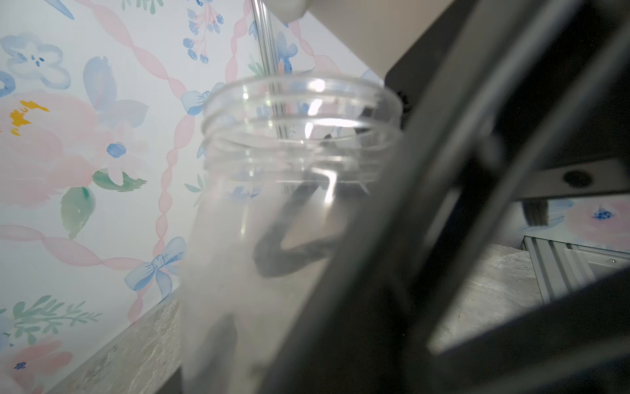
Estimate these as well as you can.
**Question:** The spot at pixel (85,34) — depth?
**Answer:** 15.4 in

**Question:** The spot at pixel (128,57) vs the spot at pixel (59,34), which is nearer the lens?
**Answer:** The spot at pixel (59,34)

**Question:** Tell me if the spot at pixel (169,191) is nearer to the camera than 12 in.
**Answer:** Nope

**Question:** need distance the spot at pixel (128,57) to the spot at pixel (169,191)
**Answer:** 10.5 in

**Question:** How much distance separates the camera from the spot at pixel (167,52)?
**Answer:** 19.5 in

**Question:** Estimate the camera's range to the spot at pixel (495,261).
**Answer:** 19.5 in

